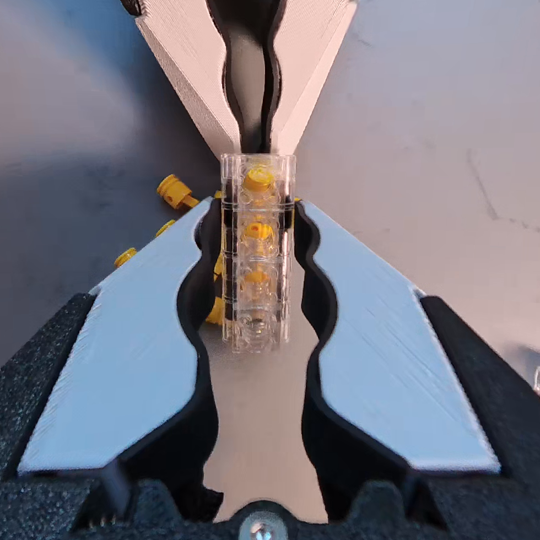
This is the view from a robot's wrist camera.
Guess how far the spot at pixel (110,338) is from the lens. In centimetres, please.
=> 8.4
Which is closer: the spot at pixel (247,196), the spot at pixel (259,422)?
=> spot at pixel (247,196)
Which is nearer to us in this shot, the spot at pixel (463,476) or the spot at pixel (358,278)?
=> spot at pixel (463,476)
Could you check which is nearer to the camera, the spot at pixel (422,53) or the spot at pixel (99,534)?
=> spot at pixel (99,534)
